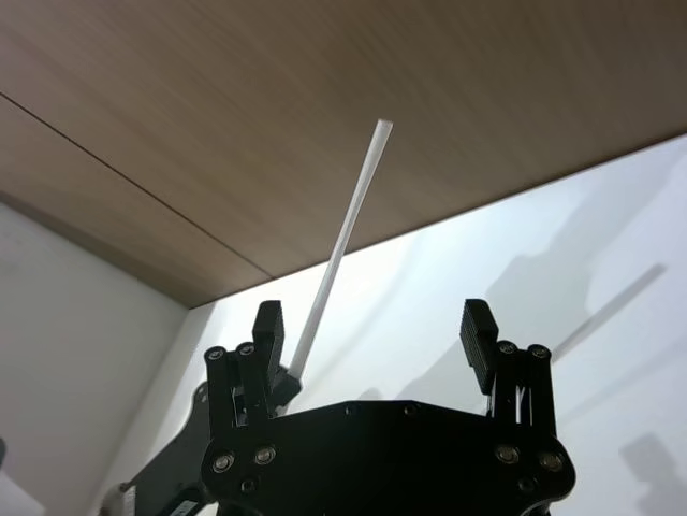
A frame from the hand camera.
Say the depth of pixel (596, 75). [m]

~0.313 meters

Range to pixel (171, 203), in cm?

~59.2 centimeters

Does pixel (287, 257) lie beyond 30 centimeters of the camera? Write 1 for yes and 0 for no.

1

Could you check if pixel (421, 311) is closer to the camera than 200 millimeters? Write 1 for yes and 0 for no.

0

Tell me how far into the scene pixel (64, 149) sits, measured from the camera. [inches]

~21.7 inches

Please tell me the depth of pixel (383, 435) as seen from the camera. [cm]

~11.7 centimeters

